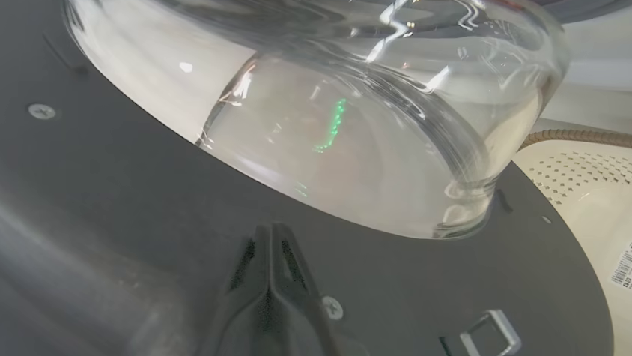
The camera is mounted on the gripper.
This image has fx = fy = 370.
Check whether the spot at pixel (584,201) lies at a greater depth than the spot at pixel (618,25). (yes/no) yes
So how far away from us is the spot at pixel (610,246) in this picture (cm)? 42.6 cm
Is it the spot at pixel (606,270) or the spot at pixel (588,22) that's closer to the camera? the spot at pixel (588,22)
Under 50 cm from the camera, the spot at pixel (591,18)? (yes/no) yes
